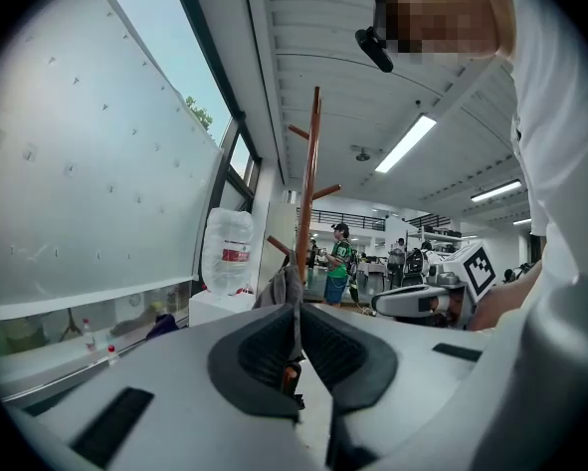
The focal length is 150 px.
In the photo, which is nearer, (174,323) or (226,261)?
(226,261)

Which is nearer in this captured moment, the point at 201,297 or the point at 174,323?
the point at 201,297

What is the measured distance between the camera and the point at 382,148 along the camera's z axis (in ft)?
6.53

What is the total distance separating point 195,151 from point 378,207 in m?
5.13

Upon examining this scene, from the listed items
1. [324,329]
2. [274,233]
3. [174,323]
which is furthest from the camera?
[274,233]

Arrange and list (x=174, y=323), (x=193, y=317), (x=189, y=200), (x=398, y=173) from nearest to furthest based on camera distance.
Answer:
(x=193, y=317), (x=174, y=323), (x=189, y=200), (x=398, y=173)

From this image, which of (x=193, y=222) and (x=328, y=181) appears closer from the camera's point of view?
(x=193, y=222)

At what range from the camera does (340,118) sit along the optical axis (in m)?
1.62

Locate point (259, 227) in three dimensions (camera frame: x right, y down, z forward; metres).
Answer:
(-0.515, -0.117, 2.187)

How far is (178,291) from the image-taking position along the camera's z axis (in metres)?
1.10

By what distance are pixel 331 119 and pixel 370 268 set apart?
4065 mm

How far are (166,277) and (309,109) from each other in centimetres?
230.3

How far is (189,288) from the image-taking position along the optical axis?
1.24m

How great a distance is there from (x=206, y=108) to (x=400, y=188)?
157.55 inches

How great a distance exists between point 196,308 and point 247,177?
2066 mm

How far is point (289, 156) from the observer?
107.38 inches

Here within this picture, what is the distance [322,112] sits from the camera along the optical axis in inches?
61.41

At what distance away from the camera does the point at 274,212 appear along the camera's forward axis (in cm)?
224.3

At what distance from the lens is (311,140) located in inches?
17.18

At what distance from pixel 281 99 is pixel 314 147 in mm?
1734

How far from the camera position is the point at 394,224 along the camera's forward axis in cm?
408.3

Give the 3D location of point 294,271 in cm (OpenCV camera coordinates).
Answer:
(0.2, 9.2, 37.7)

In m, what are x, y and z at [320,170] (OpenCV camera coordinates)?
(0.577, -1.400, 3.051)
